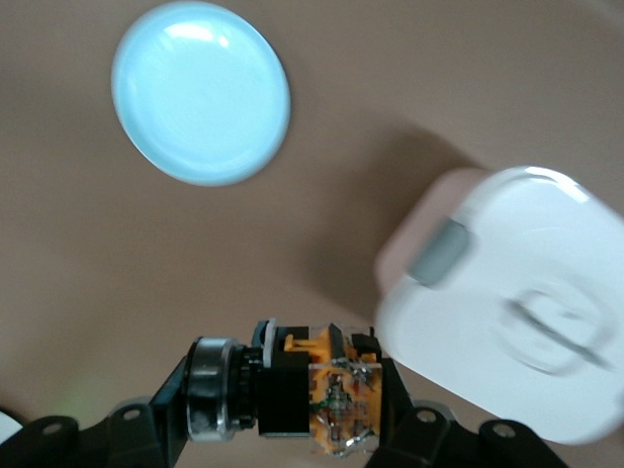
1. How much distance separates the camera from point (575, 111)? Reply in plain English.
In camera coordinates, point (575, 111) has a depth of 47.4 centimetres.
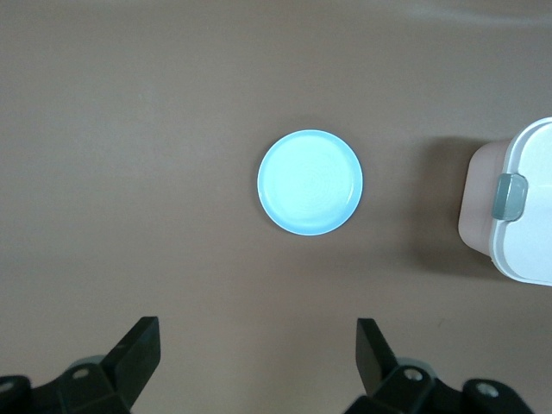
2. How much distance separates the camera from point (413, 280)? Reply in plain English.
In camera coordinates, point (413, 280) has a depth of 63.4 centimetres.
